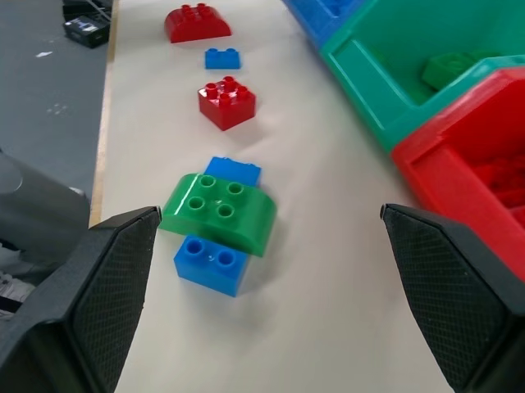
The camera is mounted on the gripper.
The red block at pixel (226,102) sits 23 cm from the camera.
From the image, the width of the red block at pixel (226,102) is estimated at 4 cm.
